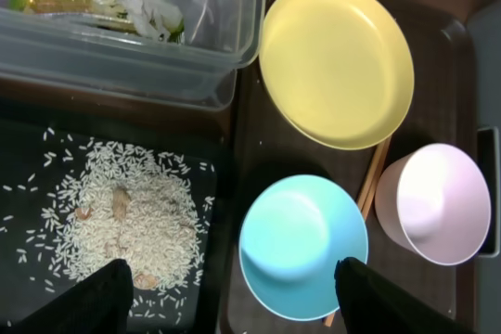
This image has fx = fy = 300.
| the light blue bowl at column 302, row 232 side-to-side offset | 2.7 in right |
| range to the light blue bowl at column 302, row 232 | 11.6 in |
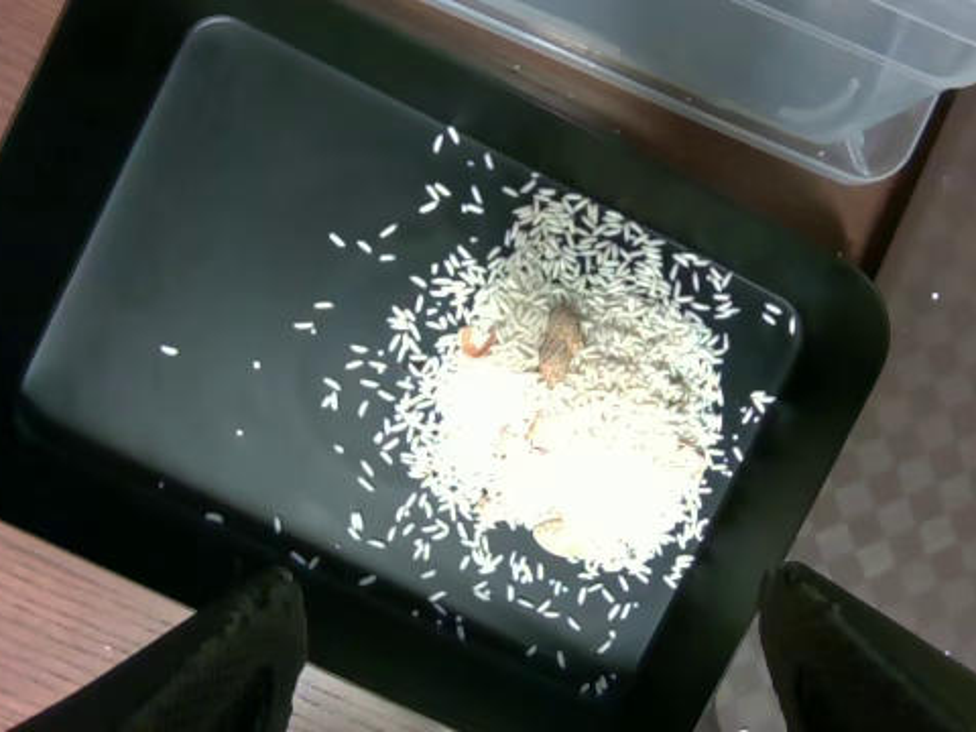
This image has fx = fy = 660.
| the black tray at column 49, row 458 side-to-side offset | 6.7 in left |
| range to the black tray at column 49, row 458 | 9.3 in |
